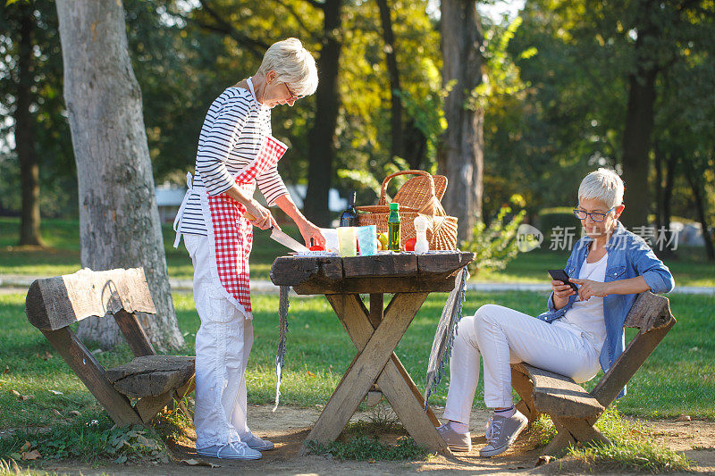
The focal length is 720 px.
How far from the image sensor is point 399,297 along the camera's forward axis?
12.3ft

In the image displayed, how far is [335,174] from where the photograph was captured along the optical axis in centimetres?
2977

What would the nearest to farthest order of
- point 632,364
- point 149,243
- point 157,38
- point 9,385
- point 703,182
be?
point 632,364 → point 9,385 → point 149,243 → point 157,38 → point 703,182

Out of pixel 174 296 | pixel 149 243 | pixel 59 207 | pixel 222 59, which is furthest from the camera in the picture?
pixel 59 207

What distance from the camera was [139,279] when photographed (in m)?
4.39

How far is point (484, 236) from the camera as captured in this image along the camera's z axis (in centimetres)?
1379

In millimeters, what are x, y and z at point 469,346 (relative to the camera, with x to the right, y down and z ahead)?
(616, 599, 3953)

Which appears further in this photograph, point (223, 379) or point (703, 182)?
point (703, 182)

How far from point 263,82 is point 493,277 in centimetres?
1203

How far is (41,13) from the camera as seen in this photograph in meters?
19.0

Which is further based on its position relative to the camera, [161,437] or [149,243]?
[149,243]

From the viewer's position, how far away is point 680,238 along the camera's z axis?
4012 cm

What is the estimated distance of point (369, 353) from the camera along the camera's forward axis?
377 cm

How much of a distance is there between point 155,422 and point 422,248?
5.92 ft

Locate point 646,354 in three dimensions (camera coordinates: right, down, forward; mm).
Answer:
(1404, 569, 3496)

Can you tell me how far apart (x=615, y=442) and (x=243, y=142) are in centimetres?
246

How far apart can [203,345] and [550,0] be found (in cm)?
2258

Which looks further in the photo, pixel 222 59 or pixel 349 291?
pixel 222 59

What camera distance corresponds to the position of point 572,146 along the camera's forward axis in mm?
30109

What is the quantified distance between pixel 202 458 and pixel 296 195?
36.1 meters

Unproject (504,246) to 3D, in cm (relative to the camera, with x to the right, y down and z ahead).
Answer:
(284, 17, 1392)

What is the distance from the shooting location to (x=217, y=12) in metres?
23.3

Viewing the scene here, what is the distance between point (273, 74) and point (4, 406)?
282cm
